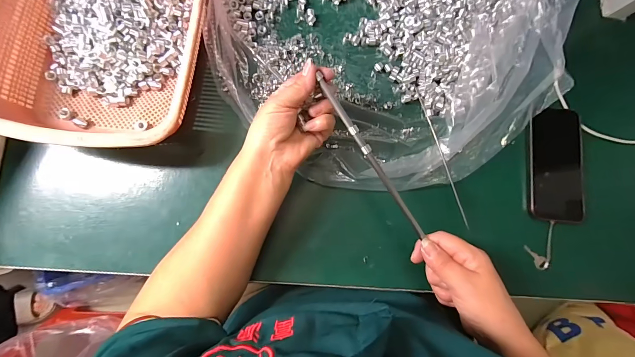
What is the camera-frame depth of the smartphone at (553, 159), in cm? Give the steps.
Opposite edges: (555, 108), (555, 222)
Actual size parallel to the image plane ≈ 16.4 cm
Apparent size = 222 - 108 = 114 px
Focal length ≈ 300 px
Depth = focal length * actual size / apparent size = 300 * 16.4 / 114 = 43.2 cm
